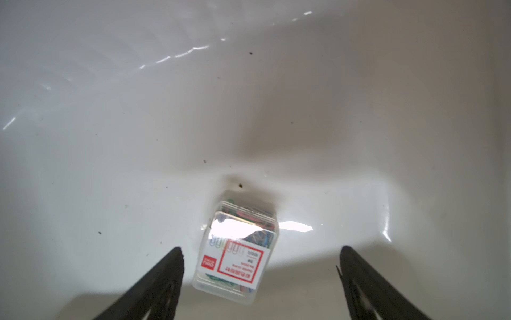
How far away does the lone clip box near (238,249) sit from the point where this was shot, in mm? 137 mm.
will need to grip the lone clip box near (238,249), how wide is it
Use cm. 5.3 cm.
